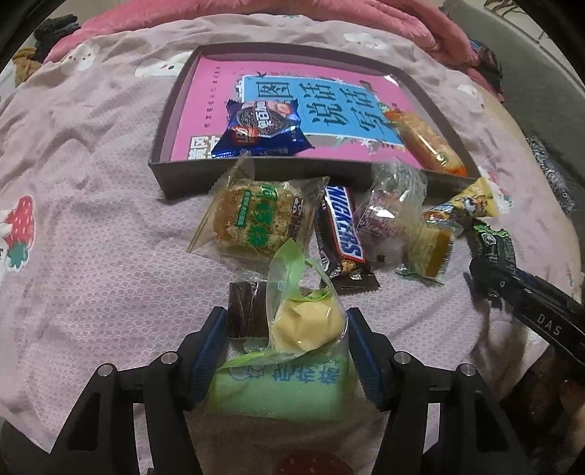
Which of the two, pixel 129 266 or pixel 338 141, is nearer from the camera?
pixel 129 266

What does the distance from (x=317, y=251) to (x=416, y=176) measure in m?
0.086

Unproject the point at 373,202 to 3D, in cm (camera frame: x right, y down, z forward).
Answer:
(4.9, -2.1, 13.4)

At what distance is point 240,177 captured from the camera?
0.126 m

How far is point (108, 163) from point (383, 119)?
278 millimetres

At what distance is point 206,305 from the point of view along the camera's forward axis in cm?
11.9

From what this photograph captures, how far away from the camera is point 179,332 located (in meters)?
0.109

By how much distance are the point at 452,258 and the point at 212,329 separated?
0.641 feet

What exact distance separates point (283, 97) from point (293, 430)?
281mm

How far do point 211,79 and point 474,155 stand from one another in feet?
1.244

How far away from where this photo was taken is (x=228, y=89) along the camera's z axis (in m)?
0.210

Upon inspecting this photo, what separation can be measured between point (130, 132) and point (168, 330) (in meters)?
0.176

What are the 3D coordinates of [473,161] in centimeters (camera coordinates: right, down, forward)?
(20.2, -8.8, 19.5)

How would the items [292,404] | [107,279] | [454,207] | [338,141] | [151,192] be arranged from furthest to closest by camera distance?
[338,141] → [454,207] → [151,192] → [107,279] → [292,404]

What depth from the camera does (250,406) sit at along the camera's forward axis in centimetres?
8.4

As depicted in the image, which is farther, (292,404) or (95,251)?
(95,251)

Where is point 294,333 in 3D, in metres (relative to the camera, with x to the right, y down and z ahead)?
(0.001, 0.040, 0.092)

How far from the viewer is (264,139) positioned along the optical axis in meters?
0.152

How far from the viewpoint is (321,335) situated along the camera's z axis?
3.64 inches

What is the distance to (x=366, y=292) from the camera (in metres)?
0.145

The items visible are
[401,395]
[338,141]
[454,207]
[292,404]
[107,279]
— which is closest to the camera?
[401,395]

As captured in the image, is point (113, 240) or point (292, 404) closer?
point (292, 404)

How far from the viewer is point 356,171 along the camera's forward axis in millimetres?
154
